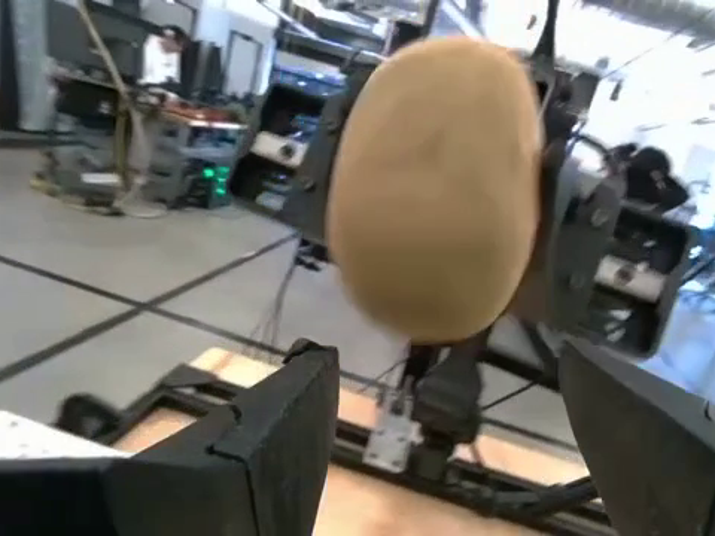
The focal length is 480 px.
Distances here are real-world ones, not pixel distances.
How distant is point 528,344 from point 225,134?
479.7 cm

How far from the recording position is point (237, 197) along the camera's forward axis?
206 millimetres

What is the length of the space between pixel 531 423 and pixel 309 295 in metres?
1.764

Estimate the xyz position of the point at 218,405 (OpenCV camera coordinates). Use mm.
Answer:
(-185, 185, 664)

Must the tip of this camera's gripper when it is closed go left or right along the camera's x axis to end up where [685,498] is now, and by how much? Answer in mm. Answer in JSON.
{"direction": "right", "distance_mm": 24}

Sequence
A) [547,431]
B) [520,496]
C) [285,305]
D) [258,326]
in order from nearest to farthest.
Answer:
[520,496] → [547,431] → [258,326] → [285,305]

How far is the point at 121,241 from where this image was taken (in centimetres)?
362.0

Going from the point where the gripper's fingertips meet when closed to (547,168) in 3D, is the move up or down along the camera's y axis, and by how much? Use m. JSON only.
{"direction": "up", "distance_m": 0.043}

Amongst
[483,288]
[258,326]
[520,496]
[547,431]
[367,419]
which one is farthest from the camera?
[258,326]

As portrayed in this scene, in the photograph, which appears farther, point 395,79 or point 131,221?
point 131,221

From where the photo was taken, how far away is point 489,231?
0.097 meters

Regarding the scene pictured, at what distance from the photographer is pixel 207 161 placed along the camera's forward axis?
4.980 m

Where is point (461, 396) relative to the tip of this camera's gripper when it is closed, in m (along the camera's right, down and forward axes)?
(0.107, 0.138, 0.471)

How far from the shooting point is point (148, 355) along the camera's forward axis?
2.335m

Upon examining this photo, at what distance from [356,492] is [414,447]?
0.096 metres

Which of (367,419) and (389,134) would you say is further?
(367,419)

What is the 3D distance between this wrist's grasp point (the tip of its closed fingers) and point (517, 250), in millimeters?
28

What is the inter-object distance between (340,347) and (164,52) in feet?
11.119

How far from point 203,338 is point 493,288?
8.676ft

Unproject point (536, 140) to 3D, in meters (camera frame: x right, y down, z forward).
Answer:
(0.041, -0.029, 0.108)

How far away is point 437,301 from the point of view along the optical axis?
10.2 cm

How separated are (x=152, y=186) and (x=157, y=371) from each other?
9.554ft

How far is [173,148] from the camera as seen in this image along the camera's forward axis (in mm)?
4723

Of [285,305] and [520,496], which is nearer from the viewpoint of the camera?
[520,496]

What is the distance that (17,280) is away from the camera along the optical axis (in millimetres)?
2721

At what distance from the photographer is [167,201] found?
4.730m

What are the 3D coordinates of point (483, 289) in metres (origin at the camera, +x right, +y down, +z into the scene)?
(0.027, 0.005, 0.100)
